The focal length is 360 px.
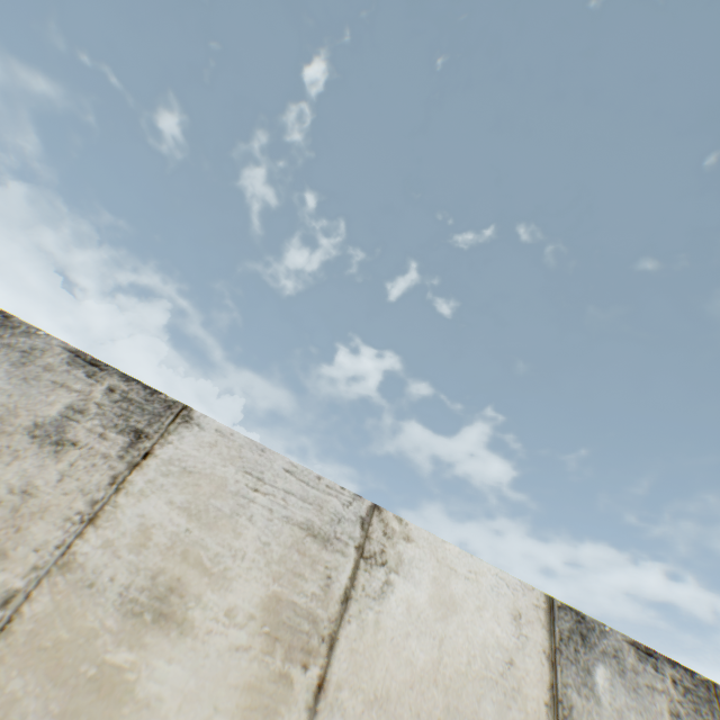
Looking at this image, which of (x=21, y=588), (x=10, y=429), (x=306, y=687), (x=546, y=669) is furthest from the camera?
(x=546, y=669)

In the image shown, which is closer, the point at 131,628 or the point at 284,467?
the point at 131,628

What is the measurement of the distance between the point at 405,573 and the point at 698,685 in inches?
81.8

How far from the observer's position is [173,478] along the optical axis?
1767mm

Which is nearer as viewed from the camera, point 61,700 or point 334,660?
point 61,700

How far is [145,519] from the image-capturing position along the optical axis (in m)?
1.63

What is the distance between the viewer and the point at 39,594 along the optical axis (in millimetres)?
1375

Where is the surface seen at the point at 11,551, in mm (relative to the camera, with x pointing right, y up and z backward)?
(-1364, -751, -1410)

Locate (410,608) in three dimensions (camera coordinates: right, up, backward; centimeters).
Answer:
(26, -128, -185)

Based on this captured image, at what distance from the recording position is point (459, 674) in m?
1.77

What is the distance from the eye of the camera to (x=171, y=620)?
148cm

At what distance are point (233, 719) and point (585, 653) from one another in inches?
76.5

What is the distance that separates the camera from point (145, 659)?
139 centimetres

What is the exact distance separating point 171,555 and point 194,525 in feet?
0.46

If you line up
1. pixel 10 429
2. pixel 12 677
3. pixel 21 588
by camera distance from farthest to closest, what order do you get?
pixel 10 429
pixel 21 588
pixel 12 677

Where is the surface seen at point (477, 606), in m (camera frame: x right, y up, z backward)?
(0.65, -1.36, -1.99)

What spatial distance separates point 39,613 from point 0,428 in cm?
81

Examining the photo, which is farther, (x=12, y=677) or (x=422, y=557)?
(x=422, y=557)

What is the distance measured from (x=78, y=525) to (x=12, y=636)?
0.37 meters

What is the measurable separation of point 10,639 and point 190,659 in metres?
0.62

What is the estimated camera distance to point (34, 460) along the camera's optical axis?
1596mm

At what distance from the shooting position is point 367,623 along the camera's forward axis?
68.4 inches

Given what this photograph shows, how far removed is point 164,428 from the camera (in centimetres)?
188
